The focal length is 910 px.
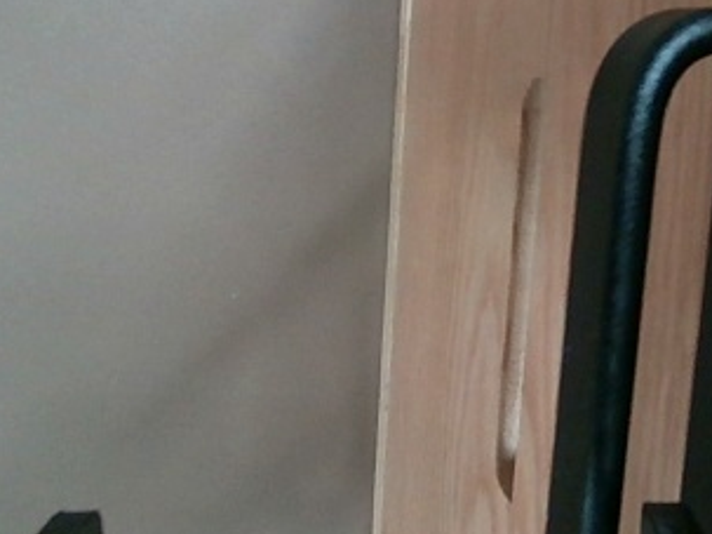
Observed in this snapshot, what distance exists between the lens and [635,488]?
0.184 m

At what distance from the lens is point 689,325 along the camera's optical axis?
0.547 feet

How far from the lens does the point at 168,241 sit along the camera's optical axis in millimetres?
375

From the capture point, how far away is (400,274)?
37.7 cm

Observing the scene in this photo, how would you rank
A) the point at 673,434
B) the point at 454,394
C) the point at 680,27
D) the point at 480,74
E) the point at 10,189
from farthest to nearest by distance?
the point at 10,189 → the point at 454,394 → the point at 480,74 → the point at 673,434 → the point at 680,27

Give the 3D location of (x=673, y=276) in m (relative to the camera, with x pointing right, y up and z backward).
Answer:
(0.061, -0.002, -0.172)

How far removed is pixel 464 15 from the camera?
29.6 cm

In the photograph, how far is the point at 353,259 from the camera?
0.394 meters

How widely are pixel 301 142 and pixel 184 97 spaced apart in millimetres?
50

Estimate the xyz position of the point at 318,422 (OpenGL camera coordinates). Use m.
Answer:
(-0.015, -0.067, -0.409)

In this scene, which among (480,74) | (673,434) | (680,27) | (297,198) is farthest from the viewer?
(297,198)

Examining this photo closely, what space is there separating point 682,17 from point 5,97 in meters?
0.284

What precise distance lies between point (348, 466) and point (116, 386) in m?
0.107

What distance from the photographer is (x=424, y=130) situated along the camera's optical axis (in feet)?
1.117

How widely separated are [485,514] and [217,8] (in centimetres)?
21.4

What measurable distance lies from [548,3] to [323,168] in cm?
16.6

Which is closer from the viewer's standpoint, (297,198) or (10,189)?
(10,189)

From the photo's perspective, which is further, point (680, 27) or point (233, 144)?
point (233, 144)

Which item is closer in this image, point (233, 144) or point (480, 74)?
point (480, 74)

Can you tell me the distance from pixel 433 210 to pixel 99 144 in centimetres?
13.4

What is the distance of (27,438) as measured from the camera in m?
0.384

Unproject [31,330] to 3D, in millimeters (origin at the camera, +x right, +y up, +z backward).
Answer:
(-127, -24, -373)

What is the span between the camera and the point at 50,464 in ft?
1.275
